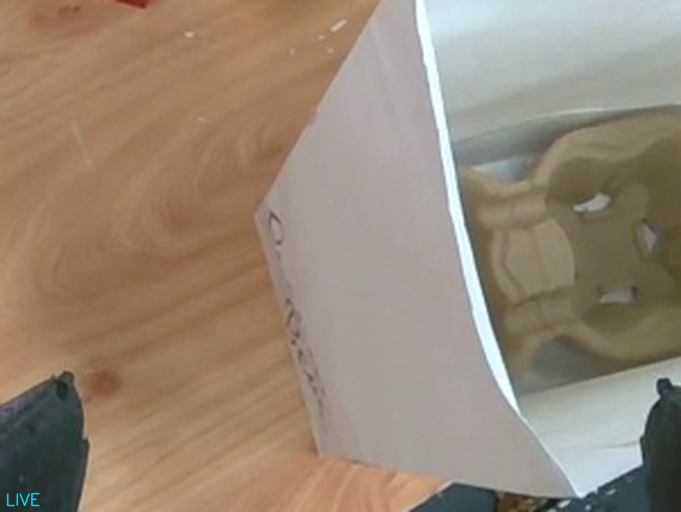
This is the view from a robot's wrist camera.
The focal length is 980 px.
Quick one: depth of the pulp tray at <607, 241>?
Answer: 473 millimetres
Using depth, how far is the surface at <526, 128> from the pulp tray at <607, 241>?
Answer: 86 millimetres
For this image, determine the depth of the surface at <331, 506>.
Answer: 428 millimetres
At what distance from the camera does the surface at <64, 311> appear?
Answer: 419 millimetres
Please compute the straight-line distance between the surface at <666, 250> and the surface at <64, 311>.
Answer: 280 millimetres
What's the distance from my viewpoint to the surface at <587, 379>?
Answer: 421 millimetres
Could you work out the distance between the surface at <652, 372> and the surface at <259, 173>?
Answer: 192 millimetres
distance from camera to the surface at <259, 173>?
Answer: 447 millimetres
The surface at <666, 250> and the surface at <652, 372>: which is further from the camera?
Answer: the surface at <666, 250>
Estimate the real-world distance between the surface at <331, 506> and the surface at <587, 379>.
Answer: 125 millimetres
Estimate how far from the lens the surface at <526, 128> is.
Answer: 422 millimetres
